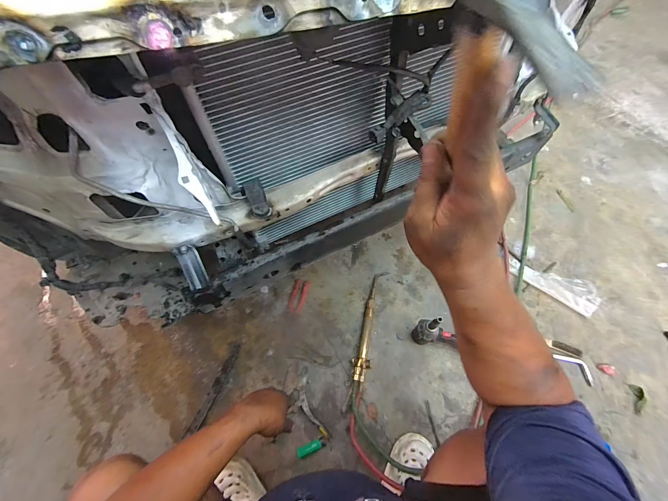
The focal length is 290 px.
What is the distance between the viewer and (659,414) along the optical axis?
0.841m

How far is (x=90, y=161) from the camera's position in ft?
1.286

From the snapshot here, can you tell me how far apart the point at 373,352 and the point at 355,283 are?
0.237 metres

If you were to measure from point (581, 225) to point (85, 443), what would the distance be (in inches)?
70.04

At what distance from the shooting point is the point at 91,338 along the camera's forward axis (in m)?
0.892

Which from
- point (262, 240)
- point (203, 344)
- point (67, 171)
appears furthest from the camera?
point (203, 344)

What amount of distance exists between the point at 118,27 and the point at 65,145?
0.244 meters

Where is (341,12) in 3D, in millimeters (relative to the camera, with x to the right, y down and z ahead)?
(7, -205, 248)

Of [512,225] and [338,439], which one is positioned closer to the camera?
[338,439]

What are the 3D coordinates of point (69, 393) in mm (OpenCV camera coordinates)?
(-765, 415, 833)

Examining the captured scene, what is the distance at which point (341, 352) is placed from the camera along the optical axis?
0.912 metres

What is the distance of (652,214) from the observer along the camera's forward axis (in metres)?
1.142

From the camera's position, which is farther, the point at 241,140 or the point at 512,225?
the point at 512,225

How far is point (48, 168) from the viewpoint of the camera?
0.400 m

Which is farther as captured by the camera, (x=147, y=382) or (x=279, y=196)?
(x=147, y=382)

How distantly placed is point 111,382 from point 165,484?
0.650 meters

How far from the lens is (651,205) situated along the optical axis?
3.799ft

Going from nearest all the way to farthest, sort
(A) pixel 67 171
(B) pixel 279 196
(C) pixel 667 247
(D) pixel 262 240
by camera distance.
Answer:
(A) pixel 67 171 < (B) pixel 279 196 < (D) pixel 262 240 < (C) pixel 667 247

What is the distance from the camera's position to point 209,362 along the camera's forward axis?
35.78 inches

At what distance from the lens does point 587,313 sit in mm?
936

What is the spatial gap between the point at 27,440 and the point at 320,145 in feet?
3.559

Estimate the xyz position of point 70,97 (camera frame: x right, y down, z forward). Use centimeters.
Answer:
(-30.8, -17.8, 33.7)

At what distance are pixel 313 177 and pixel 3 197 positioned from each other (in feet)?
1.667
